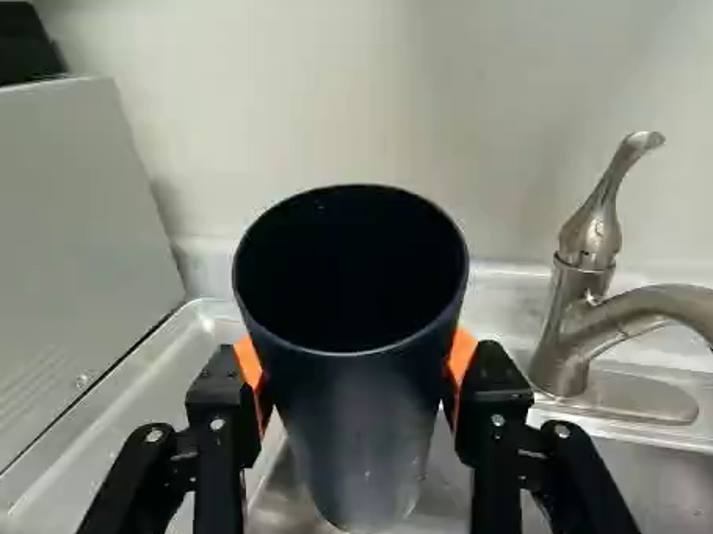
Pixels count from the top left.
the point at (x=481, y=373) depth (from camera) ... 13 cm
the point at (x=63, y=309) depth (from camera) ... 37 cm
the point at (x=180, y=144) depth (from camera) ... 49 cm
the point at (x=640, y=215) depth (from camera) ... 40 cm
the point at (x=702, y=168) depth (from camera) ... 36 cm
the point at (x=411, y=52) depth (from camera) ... 37 cm
